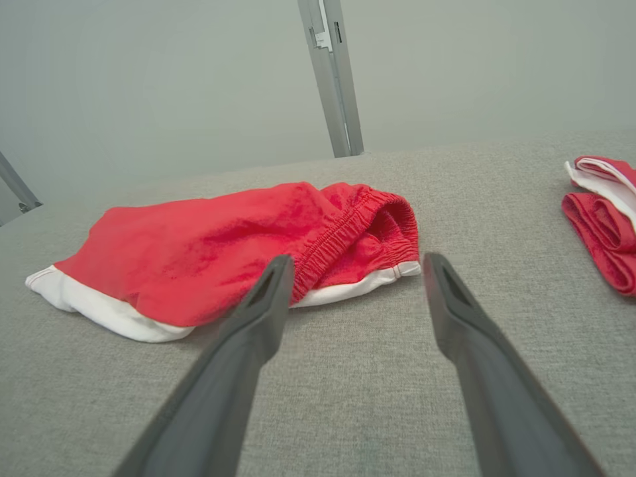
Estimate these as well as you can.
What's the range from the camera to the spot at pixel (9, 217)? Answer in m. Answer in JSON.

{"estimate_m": 0.905}

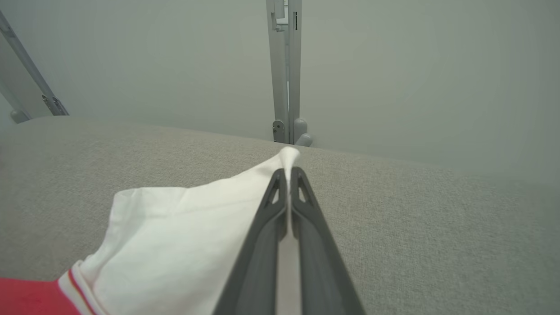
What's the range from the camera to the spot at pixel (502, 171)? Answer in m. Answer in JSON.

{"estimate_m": 0.474}

